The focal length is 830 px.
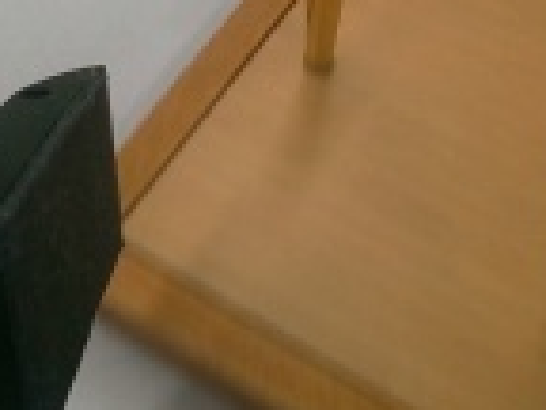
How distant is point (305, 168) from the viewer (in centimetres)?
14.4

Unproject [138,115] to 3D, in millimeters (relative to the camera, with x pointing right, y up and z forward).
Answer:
(-28, 19, 174)

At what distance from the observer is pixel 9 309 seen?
0.245ft

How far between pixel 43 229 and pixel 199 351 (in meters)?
0.053

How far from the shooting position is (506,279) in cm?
13.6

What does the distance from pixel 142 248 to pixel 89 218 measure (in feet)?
0.139

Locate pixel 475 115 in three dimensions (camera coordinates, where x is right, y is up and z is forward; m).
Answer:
(0.037, 0.017, 0.150)

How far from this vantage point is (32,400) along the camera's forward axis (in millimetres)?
78

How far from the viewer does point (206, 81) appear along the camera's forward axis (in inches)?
6.00

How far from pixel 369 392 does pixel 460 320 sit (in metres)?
0.019

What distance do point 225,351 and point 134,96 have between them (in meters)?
0.069

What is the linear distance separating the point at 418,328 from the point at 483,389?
0.52 inches

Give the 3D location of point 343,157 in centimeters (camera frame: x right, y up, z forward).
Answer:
(1.2, 0.9, 14.6)

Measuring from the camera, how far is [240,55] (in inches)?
6.10

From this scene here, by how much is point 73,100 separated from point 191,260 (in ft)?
0.158

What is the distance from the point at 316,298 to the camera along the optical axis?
0.436ft

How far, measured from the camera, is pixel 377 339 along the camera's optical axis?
13.0cm

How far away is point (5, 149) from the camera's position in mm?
83
